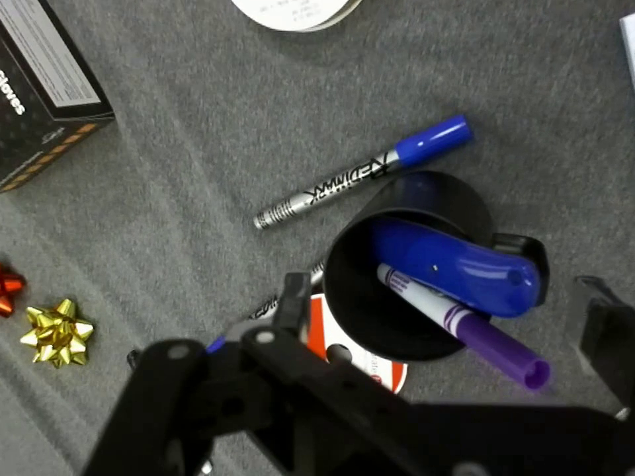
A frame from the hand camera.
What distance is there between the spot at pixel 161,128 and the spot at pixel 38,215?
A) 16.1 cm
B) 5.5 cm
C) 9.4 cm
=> A
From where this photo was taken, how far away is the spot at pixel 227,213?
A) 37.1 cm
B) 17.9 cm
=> A
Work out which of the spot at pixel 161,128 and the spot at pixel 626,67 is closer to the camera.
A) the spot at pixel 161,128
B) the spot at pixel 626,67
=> B
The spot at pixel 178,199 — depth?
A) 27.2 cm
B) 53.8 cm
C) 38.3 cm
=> C
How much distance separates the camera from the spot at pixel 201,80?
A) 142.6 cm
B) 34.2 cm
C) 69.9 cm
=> B
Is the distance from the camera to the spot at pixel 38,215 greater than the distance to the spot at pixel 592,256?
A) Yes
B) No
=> A
